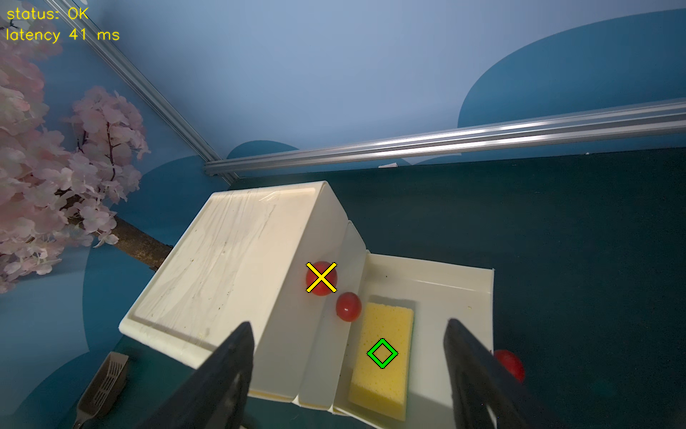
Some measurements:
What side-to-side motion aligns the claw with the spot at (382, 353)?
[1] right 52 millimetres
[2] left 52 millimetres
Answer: [1]
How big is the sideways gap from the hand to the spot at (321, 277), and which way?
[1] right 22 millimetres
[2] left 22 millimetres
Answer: [2]
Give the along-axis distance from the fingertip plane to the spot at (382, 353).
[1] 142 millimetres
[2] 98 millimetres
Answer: [1]
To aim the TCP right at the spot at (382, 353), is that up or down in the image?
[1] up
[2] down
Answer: [2]
